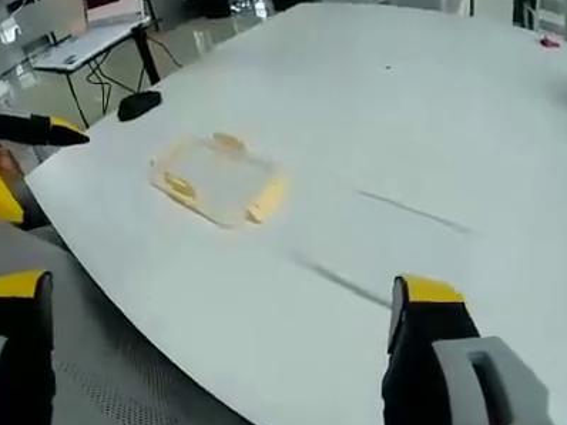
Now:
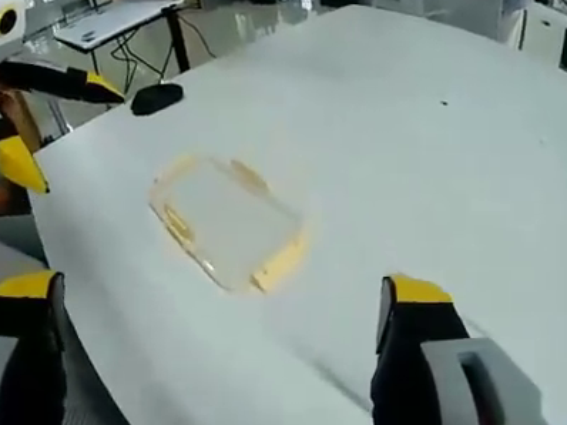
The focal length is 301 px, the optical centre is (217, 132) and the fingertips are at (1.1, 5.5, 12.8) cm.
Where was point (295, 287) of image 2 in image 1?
[285, 215]
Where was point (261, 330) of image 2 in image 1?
[262, 250]
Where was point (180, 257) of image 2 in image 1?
[182, 212]
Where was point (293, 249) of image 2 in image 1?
[276, 188]
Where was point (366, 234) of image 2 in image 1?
[337, 169]
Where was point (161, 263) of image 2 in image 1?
[168, 220]
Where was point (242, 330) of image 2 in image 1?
[246, 253]
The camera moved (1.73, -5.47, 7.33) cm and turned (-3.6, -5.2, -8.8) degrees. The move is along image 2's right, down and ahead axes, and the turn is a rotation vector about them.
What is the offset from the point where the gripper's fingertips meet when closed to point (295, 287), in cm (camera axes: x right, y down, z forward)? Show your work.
Same point in image 1: (285, 215)
Lens distortion: too large to triangulate
Depth by eye ≈ 23.0 cm
Right of the camera ≈ 6.8 cm
Down from the camera ≈ 13.4 cm
Offset = (right, down, depth) − fingertips = (6.8, 13.4, 23.0) − (1.1, 5.5, 12.8) = (5.7, 7.9, 10.2) cm
Between the fingers? no
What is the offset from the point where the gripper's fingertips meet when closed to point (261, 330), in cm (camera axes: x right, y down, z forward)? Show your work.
Same point in image 1: (262, 250)
Lens distortion: too large to triangulate
Depth by eye ≈ 20.4 cm
Right of the camera ≈ 3.6 cm
Down from the camera ≈ 16.0 cm
Offset = (right, down, depth) − fingertips = (3.6, 16.0, 20.4) − (1.1, 5.5, 12.8) = (2.5, 10.5, 7.6) cm
Between the fingers? no
